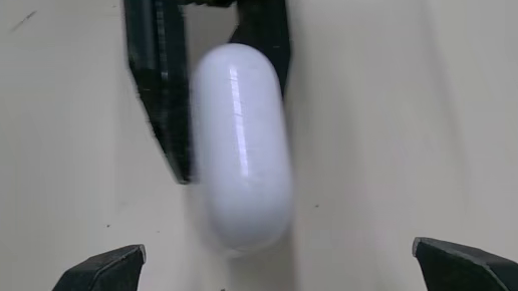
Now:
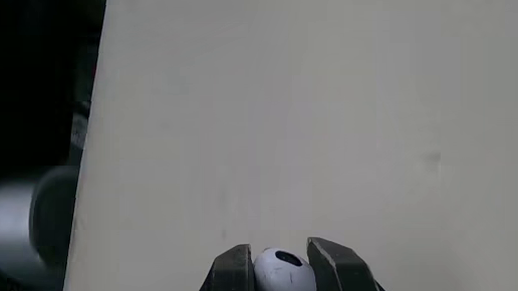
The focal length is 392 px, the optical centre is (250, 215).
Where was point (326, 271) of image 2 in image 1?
on the gripper
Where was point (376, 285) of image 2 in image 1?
on the gripper
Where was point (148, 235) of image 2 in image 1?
out of view
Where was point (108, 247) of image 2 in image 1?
out of view
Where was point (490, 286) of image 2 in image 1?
out of view
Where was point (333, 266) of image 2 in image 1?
on the gripper
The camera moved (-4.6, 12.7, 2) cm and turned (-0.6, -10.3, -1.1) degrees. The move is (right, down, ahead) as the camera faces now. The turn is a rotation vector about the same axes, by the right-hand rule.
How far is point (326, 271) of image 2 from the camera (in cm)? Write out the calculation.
Same point in image 1: it moves with the camera, so can't triangulate
Estimated depth ≈ 8.1 cm
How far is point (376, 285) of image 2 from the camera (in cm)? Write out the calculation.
Same point in image 1: it moves with the camera, so can't triangulate
Estimated depth ≈ 7.5 cm
